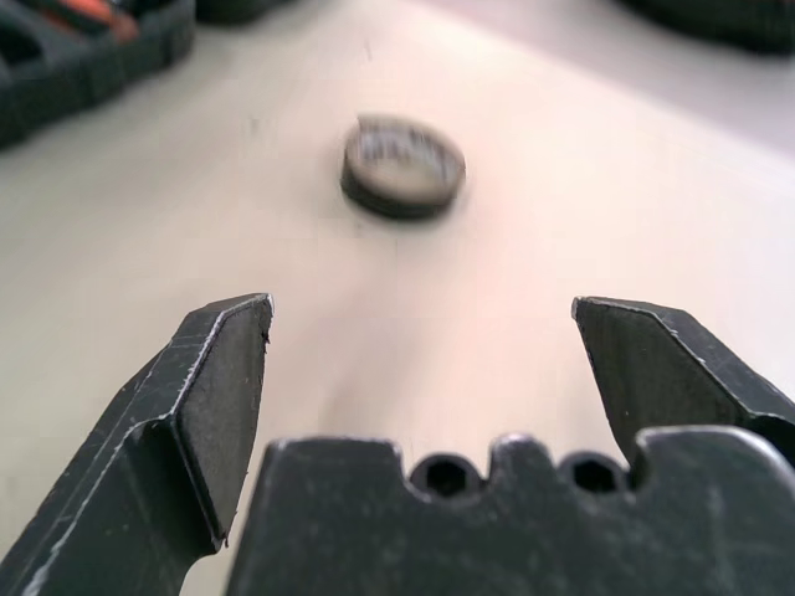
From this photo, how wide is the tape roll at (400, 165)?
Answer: I'd say 51 millimeters.
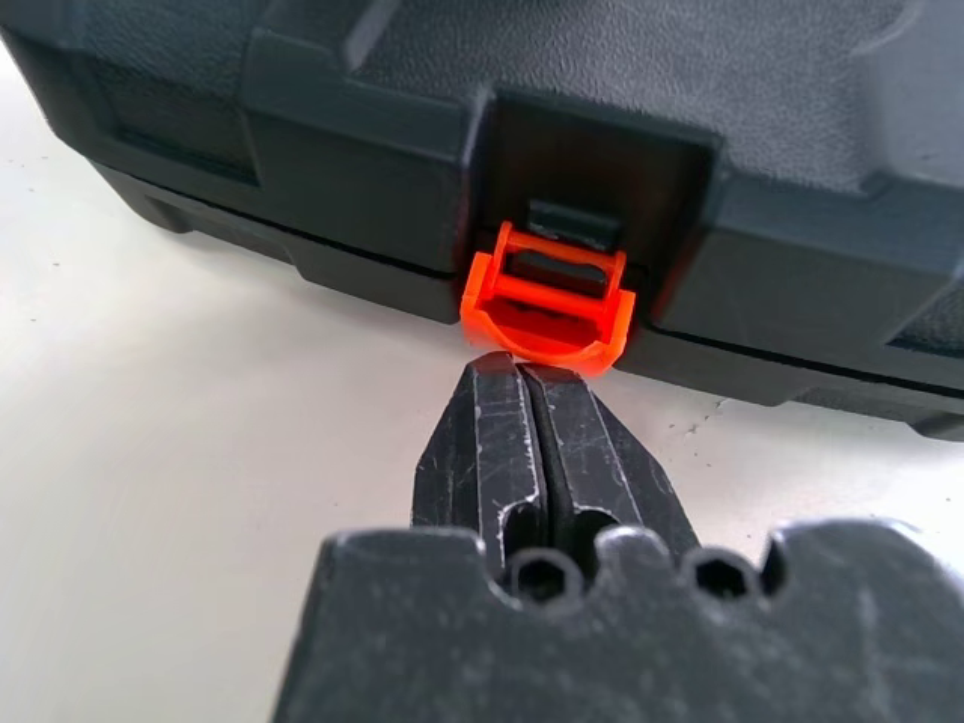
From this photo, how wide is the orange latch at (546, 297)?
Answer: I'd say 27 millimeters.
